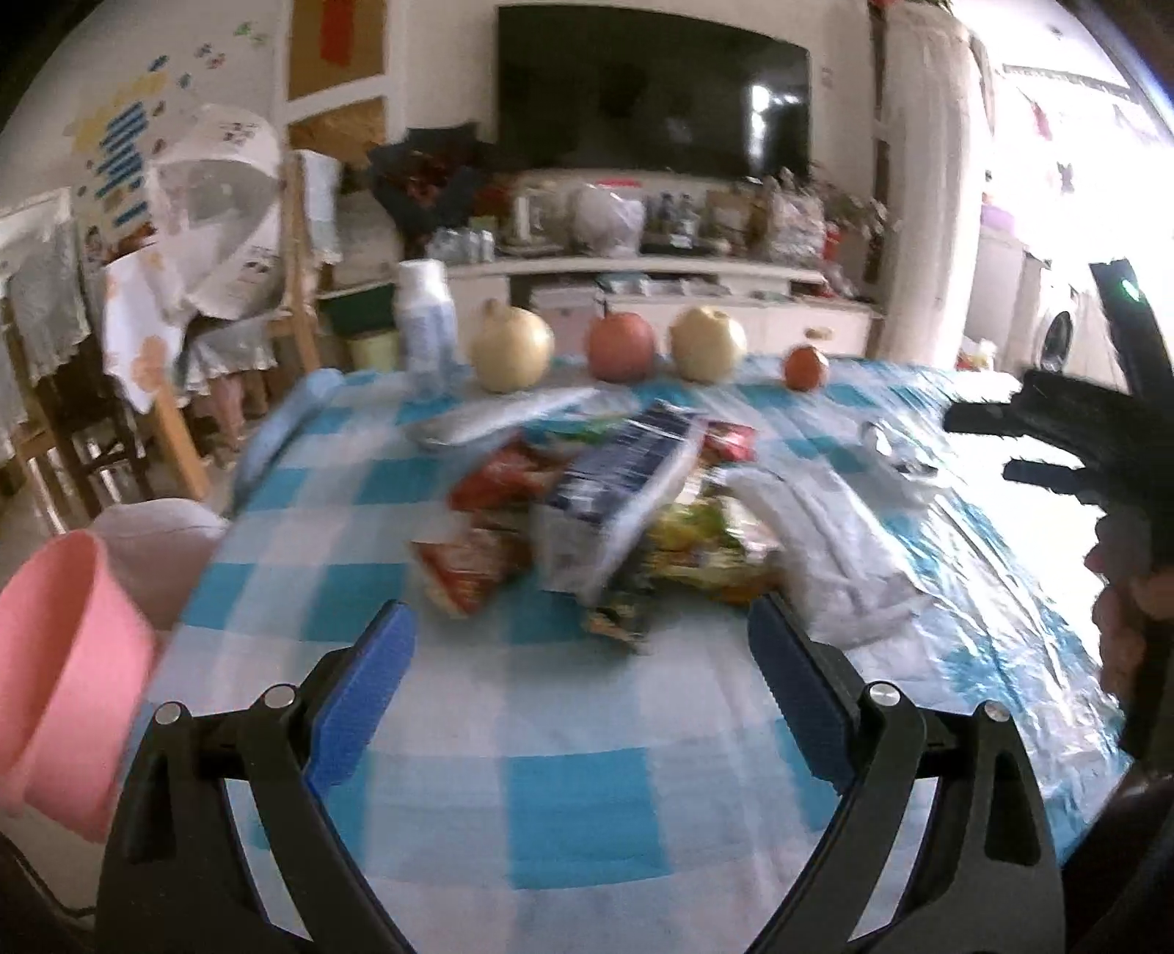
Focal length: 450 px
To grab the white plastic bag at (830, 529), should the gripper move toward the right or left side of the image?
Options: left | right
right
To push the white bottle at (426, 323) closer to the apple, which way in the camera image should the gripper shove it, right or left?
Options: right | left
right
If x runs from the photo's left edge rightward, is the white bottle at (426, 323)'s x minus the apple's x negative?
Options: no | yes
yes
